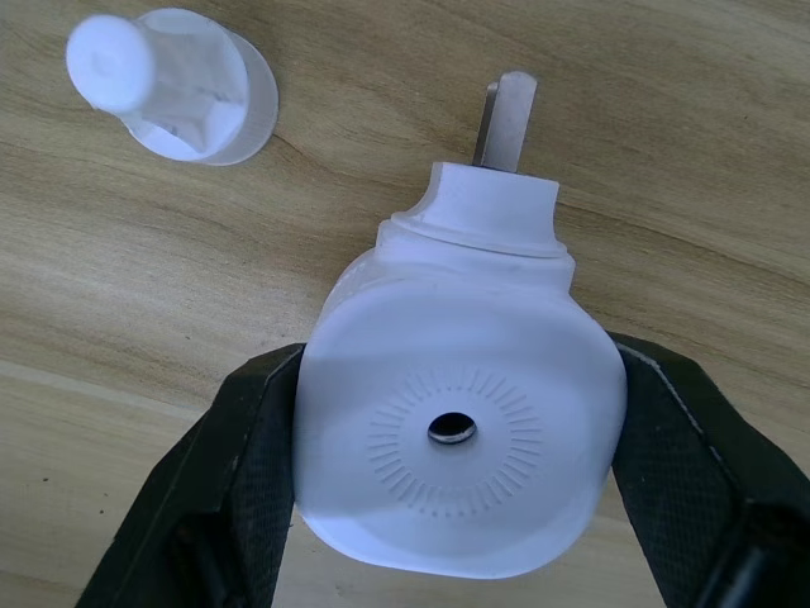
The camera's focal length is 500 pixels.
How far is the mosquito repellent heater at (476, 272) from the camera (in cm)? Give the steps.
True size: about 8.7 cm
Endpoints: (440, 572), (499, 83)
Size in pixels = sqrt((499 - 440)^2 + (572 - 83)^2) = 493 px
Depth = focal length * true size / size in pixels = 500 * 8.7 / 493 = 8.8 cm
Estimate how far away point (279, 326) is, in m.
0.123
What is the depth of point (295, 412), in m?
0.084
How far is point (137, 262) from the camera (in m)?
0.119
